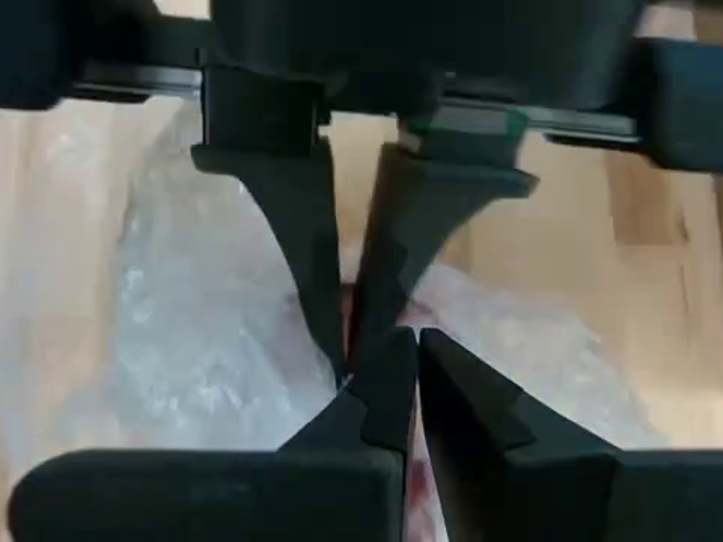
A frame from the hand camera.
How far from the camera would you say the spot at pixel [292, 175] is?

Approx. 0.093 meters

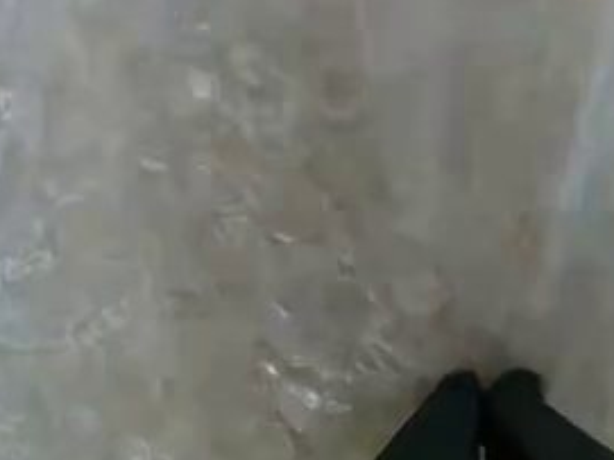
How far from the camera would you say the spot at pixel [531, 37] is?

Approx. 0.096 meters

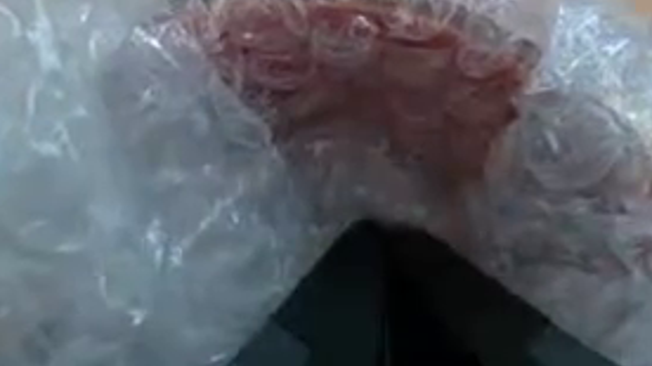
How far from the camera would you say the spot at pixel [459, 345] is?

Approx. 0.072 meters

